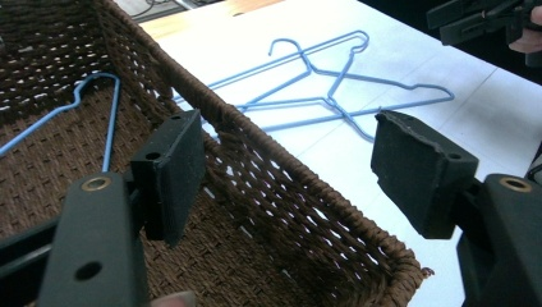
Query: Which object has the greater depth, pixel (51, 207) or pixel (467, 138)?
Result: Pixel (467, 138)
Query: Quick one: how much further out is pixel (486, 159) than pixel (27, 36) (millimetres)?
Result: 77 millimeters
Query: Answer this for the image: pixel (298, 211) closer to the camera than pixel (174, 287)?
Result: Yes
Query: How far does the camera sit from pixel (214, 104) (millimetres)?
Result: 196 millimeters
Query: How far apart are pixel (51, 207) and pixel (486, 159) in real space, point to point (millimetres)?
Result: 481 millimeters
